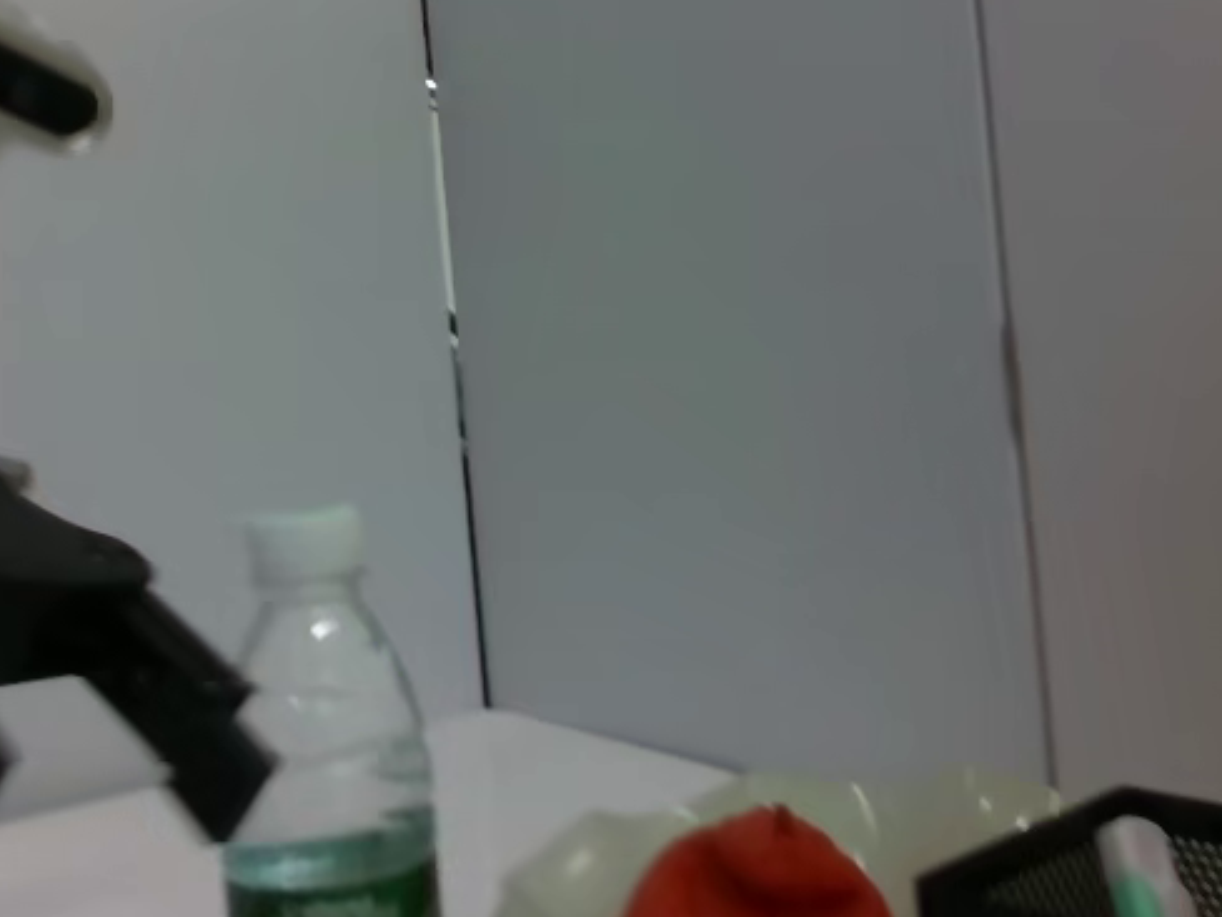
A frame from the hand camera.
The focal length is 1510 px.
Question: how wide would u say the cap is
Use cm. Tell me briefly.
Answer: About 1.8 centimeters.

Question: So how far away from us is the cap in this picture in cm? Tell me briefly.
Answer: About 41.1 centimeters.

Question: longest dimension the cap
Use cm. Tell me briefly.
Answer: 3.0 centimeters, roughly.

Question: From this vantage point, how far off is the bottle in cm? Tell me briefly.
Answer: 40.1 centimeters or so.

